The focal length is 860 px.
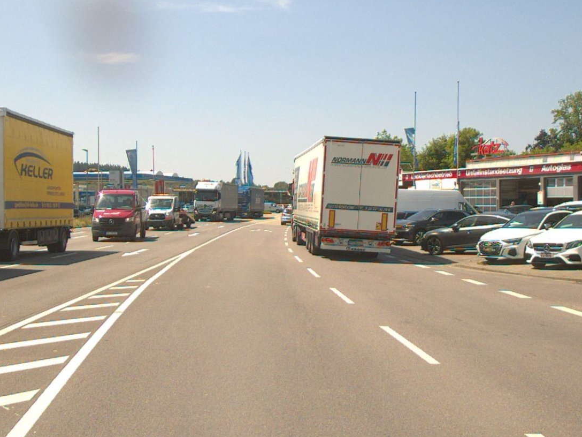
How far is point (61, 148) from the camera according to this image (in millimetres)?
28863

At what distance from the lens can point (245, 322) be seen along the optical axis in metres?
12.3

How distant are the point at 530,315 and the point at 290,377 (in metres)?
6.82

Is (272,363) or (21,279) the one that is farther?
(21,279)

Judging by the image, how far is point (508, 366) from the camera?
912cm

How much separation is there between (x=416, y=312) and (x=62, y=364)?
6.91 m

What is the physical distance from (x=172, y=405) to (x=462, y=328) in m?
6.19

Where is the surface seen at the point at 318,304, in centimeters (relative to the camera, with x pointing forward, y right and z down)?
(1480, 47, 140)

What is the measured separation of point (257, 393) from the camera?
752 centimetres

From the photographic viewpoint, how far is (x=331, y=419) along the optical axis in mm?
6565

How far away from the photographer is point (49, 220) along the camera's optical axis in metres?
27.2

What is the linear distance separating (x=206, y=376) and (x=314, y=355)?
1.76 meters

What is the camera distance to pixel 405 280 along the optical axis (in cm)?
2052

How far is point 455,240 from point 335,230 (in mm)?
5370

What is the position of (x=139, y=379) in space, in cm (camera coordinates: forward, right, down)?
(801, -141, 143)

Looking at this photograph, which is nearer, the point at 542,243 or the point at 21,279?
the point at 21,279

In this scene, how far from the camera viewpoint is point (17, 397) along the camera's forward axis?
7145mm

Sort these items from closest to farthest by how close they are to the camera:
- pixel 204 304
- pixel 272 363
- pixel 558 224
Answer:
pixel 272 363, pixel 204 304, pixel 558 224

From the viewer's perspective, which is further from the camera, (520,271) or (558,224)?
(558,224)

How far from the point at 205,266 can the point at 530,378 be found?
15.8 m

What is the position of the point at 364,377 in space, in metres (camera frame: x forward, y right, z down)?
(8.44, 0.71, 1.47)

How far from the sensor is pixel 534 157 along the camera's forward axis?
77.2 m

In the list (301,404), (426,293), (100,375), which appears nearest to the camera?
(301,404)
